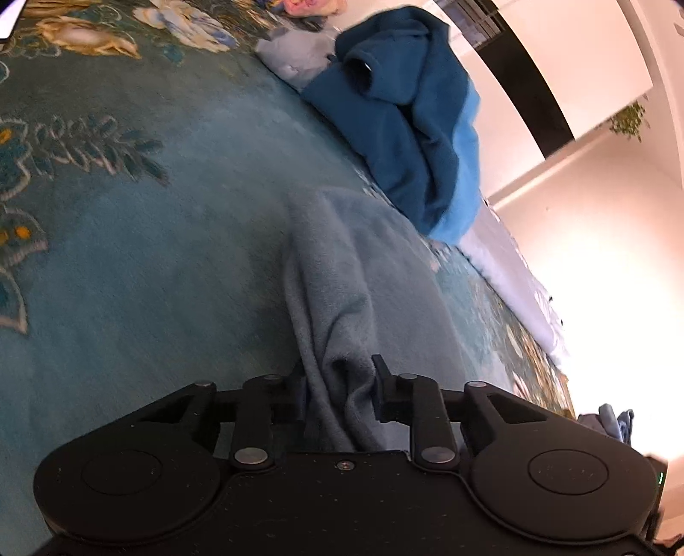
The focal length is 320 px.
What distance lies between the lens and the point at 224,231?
0.614 ft

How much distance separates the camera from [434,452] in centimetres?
6.0

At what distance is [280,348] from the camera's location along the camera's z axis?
6.92 inches

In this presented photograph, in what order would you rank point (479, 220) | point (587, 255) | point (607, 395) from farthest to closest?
point (587, 255), point (607, 395), point (479, 220)

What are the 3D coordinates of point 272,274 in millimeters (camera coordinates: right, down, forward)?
(-48, -7, 201)

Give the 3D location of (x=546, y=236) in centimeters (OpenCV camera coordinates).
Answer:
(201.4, -49.1, 275.0)

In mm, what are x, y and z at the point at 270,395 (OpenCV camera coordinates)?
(-24, 34, 92)

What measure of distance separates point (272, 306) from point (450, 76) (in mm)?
424

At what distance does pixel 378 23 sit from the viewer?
0.388 m

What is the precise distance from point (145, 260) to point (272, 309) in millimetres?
80

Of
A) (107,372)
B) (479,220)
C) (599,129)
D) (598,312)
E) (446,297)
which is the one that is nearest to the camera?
(107,372)

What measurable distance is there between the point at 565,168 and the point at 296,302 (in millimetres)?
3995

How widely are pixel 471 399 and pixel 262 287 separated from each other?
0.459 ft

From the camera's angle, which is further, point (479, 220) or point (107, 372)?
point (479, 220)

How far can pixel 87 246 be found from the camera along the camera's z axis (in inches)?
4.33

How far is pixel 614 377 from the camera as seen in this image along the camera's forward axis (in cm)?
161.8

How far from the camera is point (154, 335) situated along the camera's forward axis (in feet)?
0.397

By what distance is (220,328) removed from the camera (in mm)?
152

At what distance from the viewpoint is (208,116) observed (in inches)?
9.19

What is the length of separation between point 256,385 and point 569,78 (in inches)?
90.32

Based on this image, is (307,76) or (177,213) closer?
(177,213)

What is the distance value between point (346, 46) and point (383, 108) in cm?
15.8

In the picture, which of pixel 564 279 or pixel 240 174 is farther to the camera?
pixel 564 279
